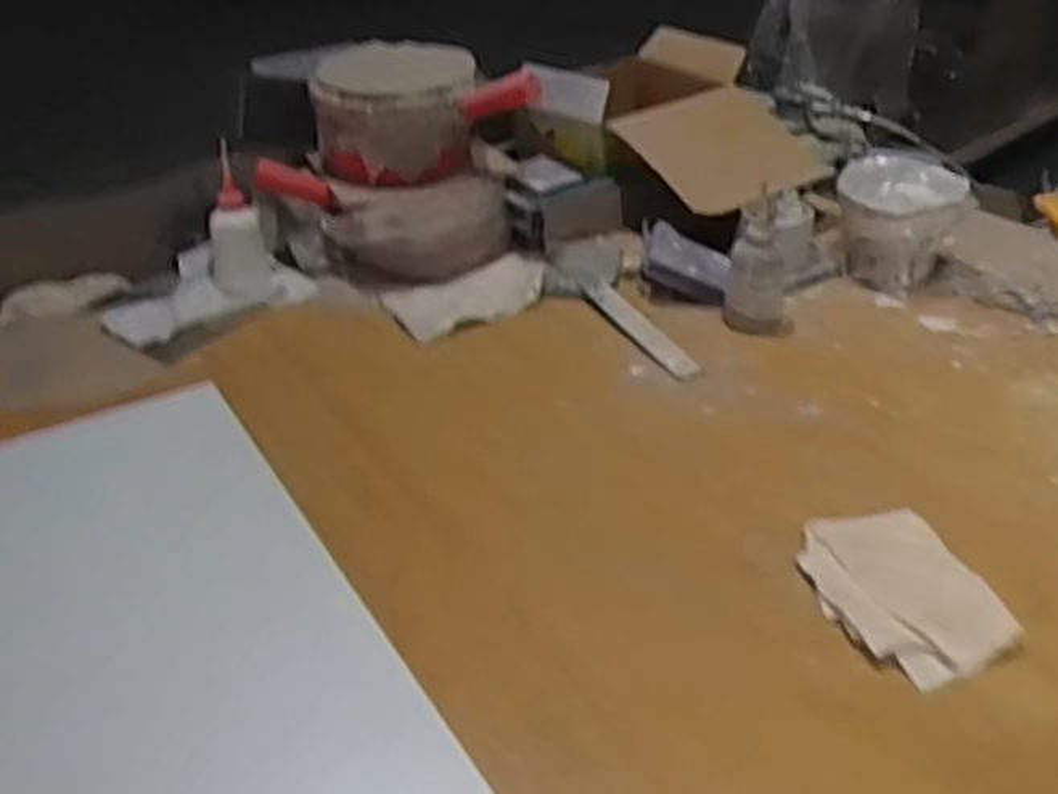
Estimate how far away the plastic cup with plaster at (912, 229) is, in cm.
112.8
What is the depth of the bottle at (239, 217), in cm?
116.2
